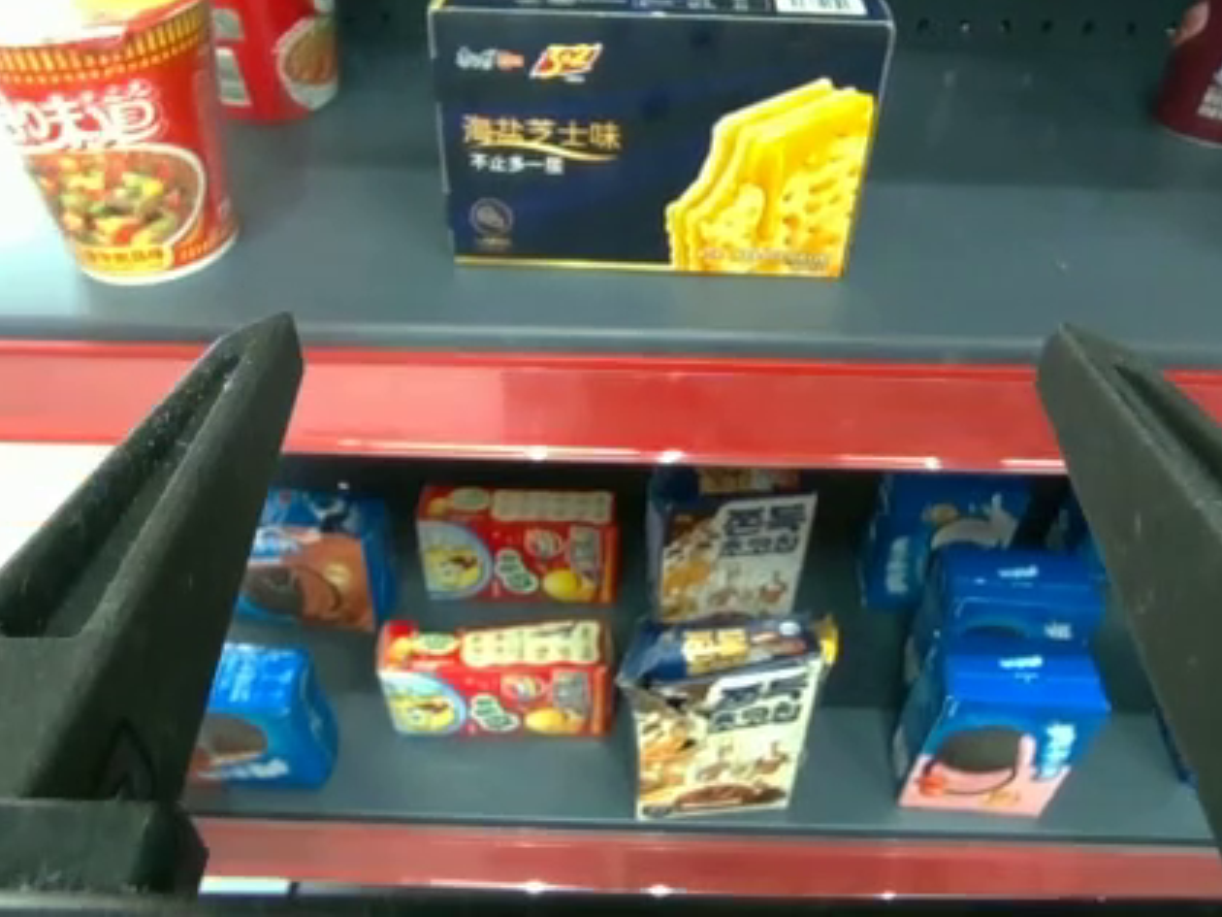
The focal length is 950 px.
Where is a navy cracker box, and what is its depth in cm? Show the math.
Position in the image: (661, 129)
Endpoints: (436, 119), (875, 136)
Size in the image = √((875 − 436)² + (136 − 119)²) = 439 px
Real size ≈ 15.5 cm
Depth = focal length × real size ÷ size in the image = 950 × 15.5 ÷ 439 = 33.5 cm
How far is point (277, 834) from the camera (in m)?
0.611
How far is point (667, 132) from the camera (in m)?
0.335
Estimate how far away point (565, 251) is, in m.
0.369
